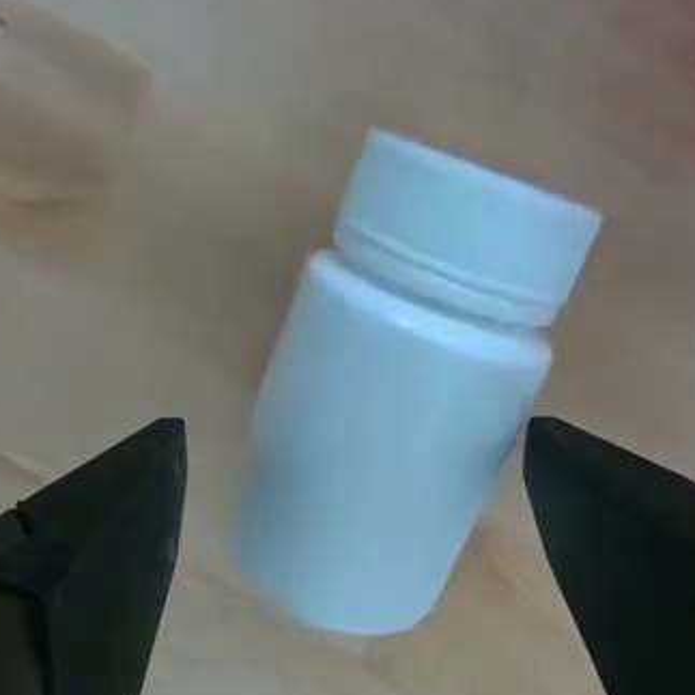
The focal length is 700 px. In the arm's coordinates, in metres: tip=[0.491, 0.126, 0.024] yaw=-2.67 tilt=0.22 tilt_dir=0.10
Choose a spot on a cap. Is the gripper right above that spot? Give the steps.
Cap: at (470, 235)
Where the gripper would land: (373, 455)
Error right in the image: about 0.013 m
Error up in the image: about 0.036 m
Image right, in the arm's axes = (cos(yaw), sin(yaw)) = (cos(-2.67), sin(-2.67)) = (-0.891, -0.454)
Image up, in the arm's axes = (-sin(yaw), cos(yaw)) = (0.454, -0.891)
Move = error right * image right + error up * image up = 0.013 * (-0.891, -0.454) + 0.036 * (0.454, -0.891) = (0.005, -0.038) m
Goal = tip + move = (0.491, 0.126) + (0.005, -0.038) = (0.496, 0.088) m
Length of the move = sqrt(0.005^2 + (-0.038)^2) = 0.038 m
Lined up (within 0.02 m)? 0.038 >= 0.02, so no
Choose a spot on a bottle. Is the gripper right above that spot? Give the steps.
Bottle: at (407, 369)
Where the gripper would land: (373, 455)
Error right in the image: about 0.006 m
Error up in the image: about 0.018 m
Image right, in the arm's axes = (cos(yaw), sin(yaw)) = (cos(-2.67), sin(-2.67)) = (-0.891, -0.454)
Image up, in the arm's axes = (-sin(yaw), cos(yaw)) = (0.454, -0.891)
Move = error right * image right + error up * image up = 0.006 * (-0.891, -0.454) + 0.018 * (0.454, -0.891) = (0.003, -0.019) m
Goal = tip + move = (0.491, 0.126) + (0.003, -0.019) = (0.494, 0.107) m
Length of the move = sqrt(0.003^2 + (-0.019)^2) = 0.019 m
Lined up (within 0.02 m)? 0.019 < 0.02, so yes
